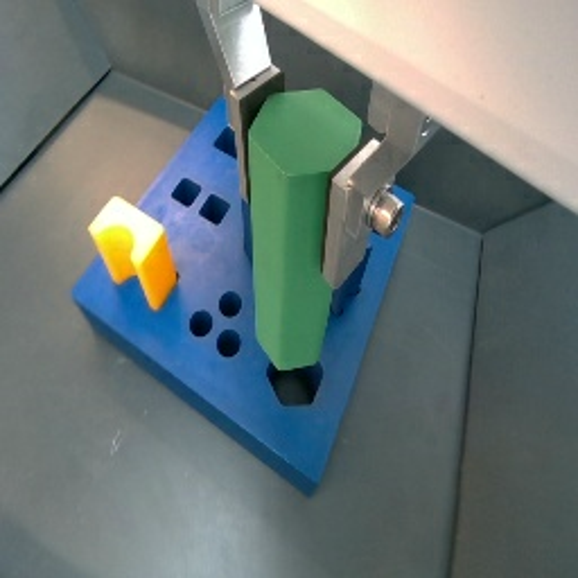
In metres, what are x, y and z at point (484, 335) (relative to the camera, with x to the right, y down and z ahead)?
(0.192, 0.033, 0.333)

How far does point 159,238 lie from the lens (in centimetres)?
25.6

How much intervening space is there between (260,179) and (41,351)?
30.0 cm

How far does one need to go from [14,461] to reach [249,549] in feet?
0.648

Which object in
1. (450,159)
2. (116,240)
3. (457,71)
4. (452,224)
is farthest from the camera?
(452,224)

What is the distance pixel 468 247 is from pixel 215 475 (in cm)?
31.9

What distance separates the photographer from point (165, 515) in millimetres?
273

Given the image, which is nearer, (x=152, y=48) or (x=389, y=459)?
(x=389, y=459)

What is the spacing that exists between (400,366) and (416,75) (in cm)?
28.9

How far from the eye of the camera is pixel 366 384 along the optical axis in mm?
323

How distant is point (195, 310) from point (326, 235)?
18.6cm

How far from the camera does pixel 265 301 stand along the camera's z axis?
164 mm

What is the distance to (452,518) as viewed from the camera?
0.282m

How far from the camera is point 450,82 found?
0.065 metres

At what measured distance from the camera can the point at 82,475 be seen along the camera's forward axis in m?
0.281

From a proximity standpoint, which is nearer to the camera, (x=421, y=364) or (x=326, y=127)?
(x=326, y=127)

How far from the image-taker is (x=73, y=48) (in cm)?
45.2

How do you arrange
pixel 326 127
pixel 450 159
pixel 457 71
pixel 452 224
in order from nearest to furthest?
pixel 457 71
pixel 326 127
pixel 450 159
pixel 452 224

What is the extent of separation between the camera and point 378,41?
0.238ft

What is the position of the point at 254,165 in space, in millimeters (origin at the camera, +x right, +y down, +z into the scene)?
(-10, -32, 124)

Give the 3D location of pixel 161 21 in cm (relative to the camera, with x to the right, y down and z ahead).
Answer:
(-14.7, -24.4, 42.4)

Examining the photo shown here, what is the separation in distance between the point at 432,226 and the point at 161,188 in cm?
29.5
